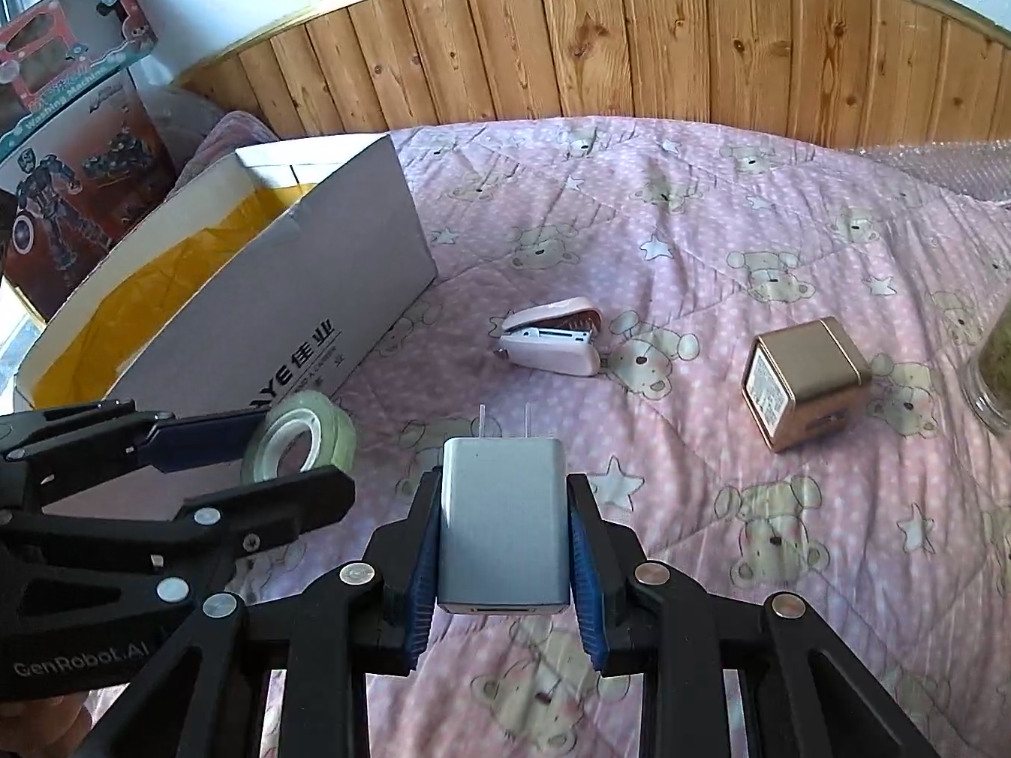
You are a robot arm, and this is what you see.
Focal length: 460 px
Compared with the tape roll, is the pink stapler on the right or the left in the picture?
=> right
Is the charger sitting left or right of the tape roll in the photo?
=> right
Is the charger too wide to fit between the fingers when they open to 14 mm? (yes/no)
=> yes
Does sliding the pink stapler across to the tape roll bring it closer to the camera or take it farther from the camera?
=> closer
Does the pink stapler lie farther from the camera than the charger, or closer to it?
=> farther
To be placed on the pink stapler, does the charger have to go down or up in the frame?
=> up
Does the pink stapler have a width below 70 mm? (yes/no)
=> yes
